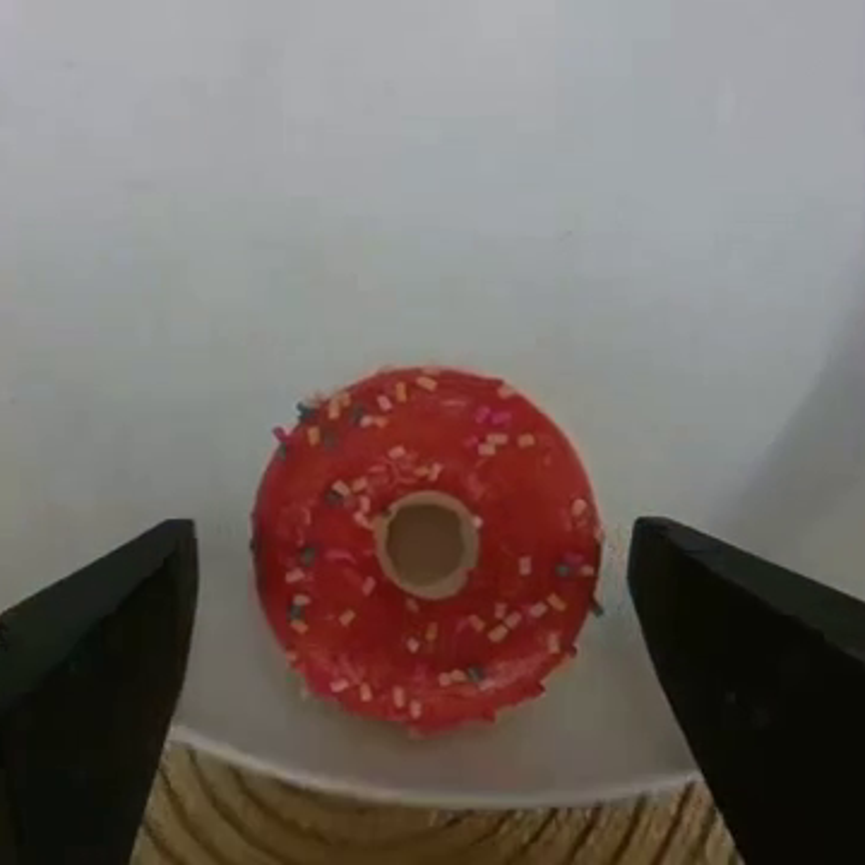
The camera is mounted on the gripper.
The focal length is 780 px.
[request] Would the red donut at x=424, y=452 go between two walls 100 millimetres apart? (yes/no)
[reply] yes
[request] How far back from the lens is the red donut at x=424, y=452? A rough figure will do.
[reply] Approximately 0.10 metres.
